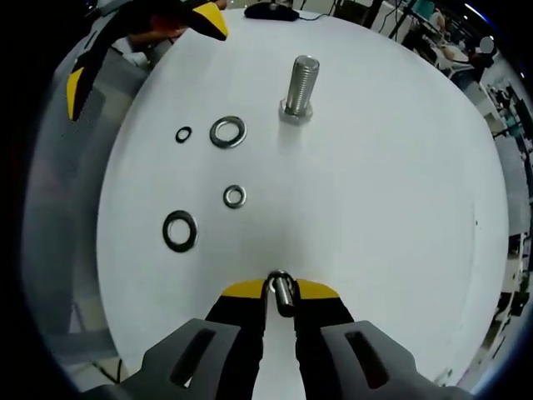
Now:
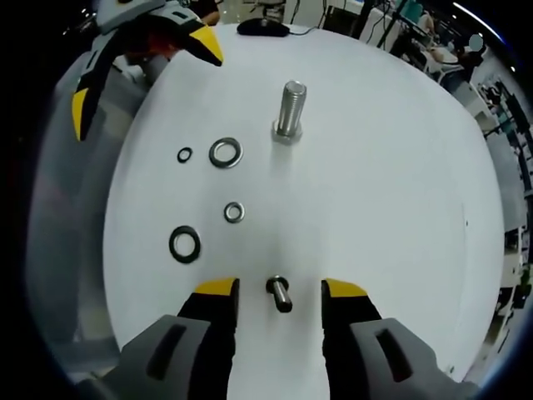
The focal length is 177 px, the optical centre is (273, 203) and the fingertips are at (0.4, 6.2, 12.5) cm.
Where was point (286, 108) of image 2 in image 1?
[295, 85]
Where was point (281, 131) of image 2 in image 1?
[290, 110]
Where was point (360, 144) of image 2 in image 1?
[370, 130]
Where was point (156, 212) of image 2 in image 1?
[151, 196]
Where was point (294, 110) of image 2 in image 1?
[305, 86]
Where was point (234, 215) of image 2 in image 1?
[234, 200]
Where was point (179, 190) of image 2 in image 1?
[176, 172]
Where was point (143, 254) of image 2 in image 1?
[135, 241]
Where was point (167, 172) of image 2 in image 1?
[165, 153]
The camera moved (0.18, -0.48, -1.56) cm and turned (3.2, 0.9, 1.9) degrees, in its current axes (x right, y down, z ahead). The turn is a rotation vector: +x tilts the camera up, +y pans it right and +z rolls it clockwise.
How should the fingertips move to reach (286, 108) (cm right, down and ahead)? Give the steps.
In image 1: (295, 85)
Lens distortion: too large to triangulate
Depth by eye ≈ 13.4 cm
Right of the camera ≈ 1.1 cm
Down from the camera ≈ -8.0 cm
From the fingertips = (right, down, depth) - fingertips = (1.1, -8.0, 13.4) - (0.4, 6.2, 12.5) = (0.7, -14.2, 0.9) cm
Is that point where the fingertips would close? no
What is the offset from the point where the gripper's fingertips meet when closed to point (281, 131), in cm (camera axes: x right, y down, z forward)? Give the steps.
In image 1: (290, 110)
Lens distortion: small
Without the rotation = (290, 110) rotated by (-3.2, -0.9, -1.9) degrees = (284, 122)
Disparity in y = 122 - 131 = -9 px, too small to triangulate
Depth by eye ≈ 16.4 cm
Right of the camera ≈ 0.9 cm
Down from the camera ≈ -7.1 cm
From the fingertips = (right, down, depth) - fingertips = (0.9, -7.1, 16.4) - (0.4, 6.2, 12.5) = (0.5, -13.3, 3.9) cm
Is that point where the fingertips would close? no
